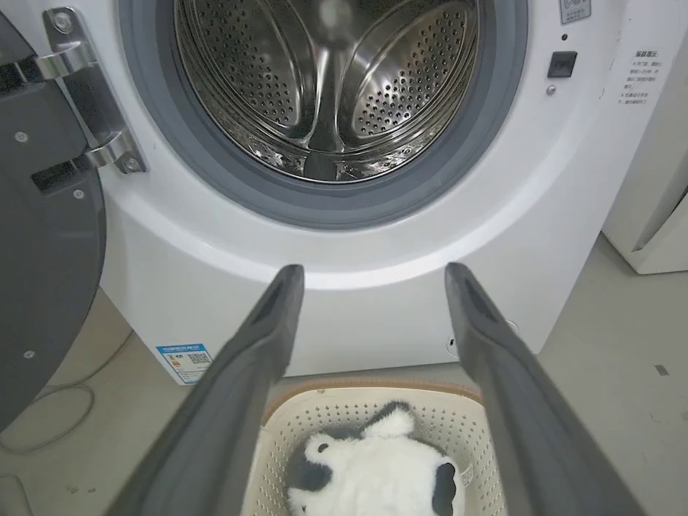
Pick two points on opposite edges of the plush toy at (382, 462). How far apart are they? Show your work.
Physical span ≈ 20.6 cm
Opposite edges: (288, 462), (454, 462)
Span in pixels = 454 − 288 = 166 px
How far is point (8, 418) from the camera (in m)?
0.313
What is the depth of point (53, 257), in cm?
29.6
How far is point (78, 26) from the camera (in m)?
0.266
